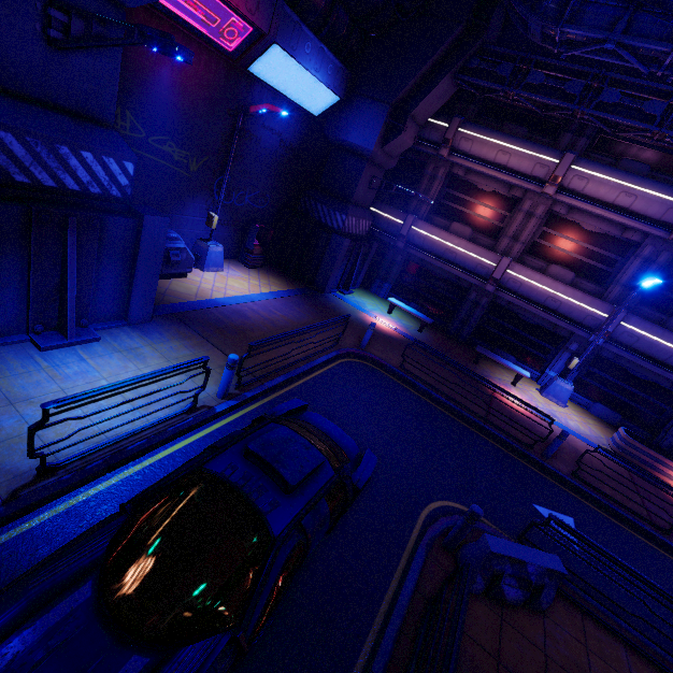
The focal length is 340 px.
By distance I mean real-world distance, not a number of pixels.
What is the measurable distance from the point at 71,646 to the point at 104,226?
6.82m

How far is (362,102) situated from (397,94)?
1505 mm

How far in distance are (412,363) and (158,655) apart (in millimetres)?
11345

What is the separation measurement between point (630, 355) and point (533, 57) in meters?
12.3

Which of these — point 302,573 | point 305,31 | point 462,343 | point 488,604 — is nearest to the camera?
point 302,573

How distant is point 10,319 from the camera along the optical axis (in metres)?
6.43

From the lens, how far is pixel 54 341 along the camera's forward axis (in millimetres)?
6860

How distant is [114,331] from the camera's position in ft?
26.3

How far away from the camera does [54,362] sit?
6.54 metres

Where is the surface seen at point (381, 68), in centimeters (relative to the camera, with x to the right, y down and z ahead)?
(180, -1082, 1383)

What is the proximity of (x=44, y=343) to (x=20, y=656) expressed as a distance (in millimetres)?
5710

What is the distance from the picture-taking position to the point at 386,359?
12648 millimetres

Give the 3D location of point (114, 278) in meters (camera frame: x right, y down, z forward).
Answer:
(-5.00, -1.29, 7.69)

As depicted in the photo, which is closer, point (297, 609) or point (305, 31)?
point (297, 609)

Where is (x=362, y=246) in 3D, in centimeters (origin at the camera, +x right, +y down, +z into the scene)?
(132, -449, 1719)

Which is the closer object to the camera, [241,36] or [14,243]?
[14,243]

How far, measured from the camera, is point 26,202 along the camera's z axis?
584cm

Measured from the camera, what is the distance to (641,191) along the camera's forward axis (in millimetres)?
13370

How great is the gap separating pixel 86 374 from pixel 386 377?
330 inches

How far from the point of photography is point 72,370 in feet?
21.5

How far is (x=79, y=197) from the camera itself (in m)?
6.71

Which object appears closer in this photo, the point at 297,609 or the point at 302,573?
the point at 297,609

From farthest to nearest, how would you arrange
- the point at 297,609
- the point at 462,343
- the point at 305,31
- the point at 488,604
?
the point at 462,343, the point at 305,31, the point at 488,604, the point at 297,609
